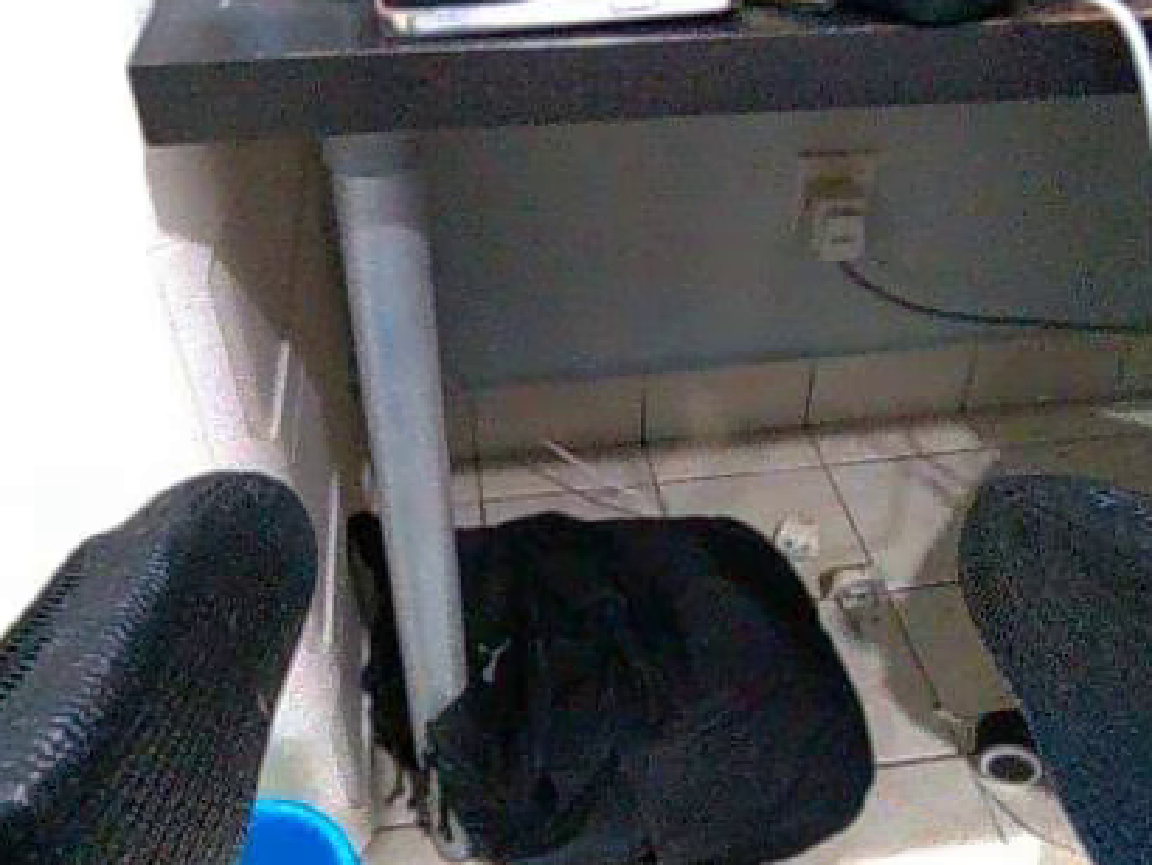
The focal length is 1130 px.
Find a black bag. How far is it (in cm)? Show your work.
Location: (630, 709)
Edges: (371, 715), (868, 731)
Size in pixels = √((868 − 371)² + (731 − 715)²) = 497 px
Real size ≈ 38.6 cm
Distance = focal length × real size ÷ size in pixels = 1130 × 38.6 ÷ 497 = 87.8 cm
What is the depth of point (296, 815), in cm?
53.9
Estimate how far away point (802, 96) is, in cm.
45.1
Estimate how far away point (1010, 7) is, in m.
0.452
